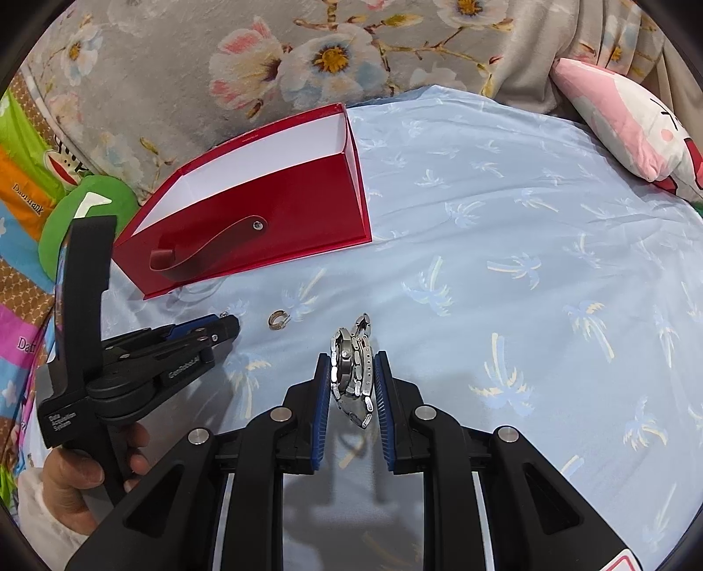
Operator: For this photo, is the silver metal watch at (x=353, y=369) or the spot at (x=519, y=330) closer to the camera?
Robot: The silver metal watch at (x=353, y=369).
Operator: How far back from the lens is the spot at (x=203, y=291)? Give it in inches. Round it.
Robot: 11 in.
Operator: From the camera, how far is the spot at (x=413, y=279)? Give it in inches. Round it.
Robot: 8 in.
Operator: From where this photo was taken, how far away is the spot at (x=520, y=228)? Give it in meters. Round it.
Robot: 0.22 m.
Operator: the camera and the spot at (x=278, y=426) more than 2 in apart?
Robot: Yes.
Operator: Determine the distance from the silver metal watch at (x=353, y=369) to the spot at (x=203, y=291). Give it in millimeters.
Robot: 232 mm.
